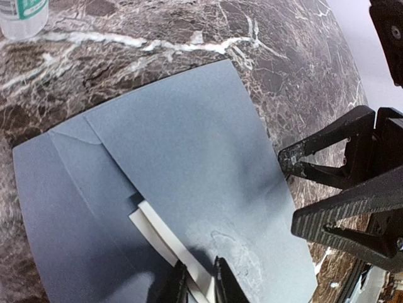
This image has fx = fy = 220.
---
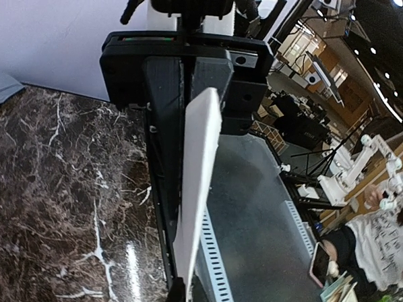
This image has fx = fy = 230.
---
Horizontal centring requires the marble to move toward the right.
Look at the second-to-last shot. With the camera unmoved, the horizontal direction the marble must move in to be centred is right.
